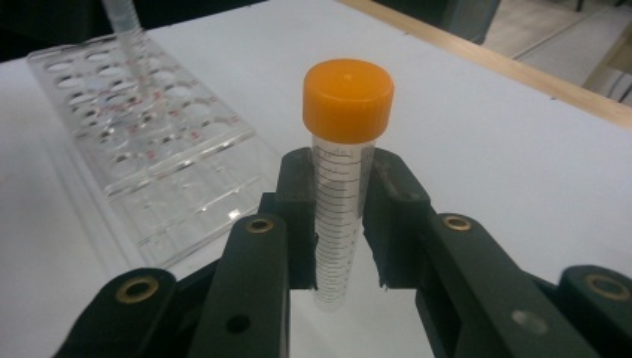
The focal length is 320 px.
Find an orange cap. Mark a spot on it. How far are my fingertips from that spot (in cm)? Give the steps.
Where the fingertips would meet: pixel (341, 203), depth ≈ 11.2 cm
Orange cap: pixel (348, 88), depth ≈ 6.4 cm
Forward = object depth - fingertip depth = 6.4 - 11.2 = -4.8 cm
Right of the fingertips ≈ -0.2 cm
Down from the fingertips ≈ -2.6 cm
Straight-line distance = sqrt(forward^2 + right^2 + down^2) = sqrt((-4.8)^2 + (-0.2)^2 + (-2.6)^2) = 5.5 cm
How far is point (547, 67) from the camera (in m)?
1.866
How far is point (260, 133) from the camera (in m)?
0.281
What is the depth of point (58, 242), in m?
0.203
